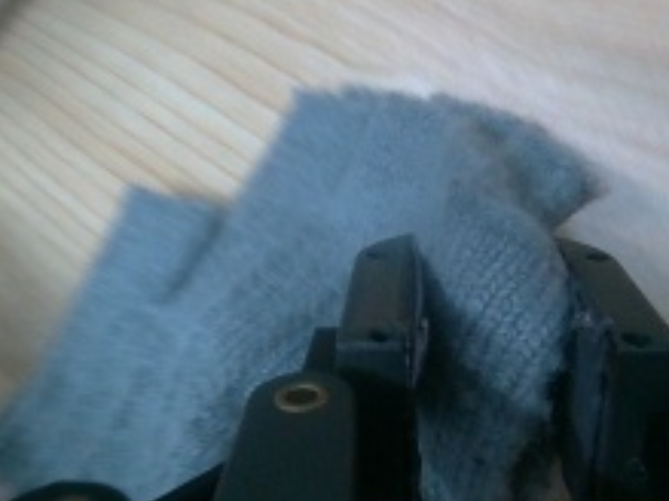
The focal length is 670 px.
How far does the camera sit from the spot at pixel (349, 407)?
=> around 0.068 metres
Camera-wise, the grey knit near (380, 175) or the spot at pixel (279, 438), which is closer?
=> the spot at pixel (279, 438)
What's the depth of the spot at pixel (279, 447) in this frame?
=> around 0.063 metres
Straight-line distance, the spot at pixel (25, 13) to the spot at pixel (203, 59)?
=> around 0.077 metres
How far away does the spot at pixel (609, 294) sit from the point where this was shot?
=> around 0.080 metres
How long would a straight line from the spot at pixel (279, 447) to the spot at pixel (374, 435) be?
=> around 0.015 metres
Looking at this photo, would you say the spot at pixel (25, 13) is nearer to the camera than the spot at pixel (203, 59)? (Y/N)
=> N
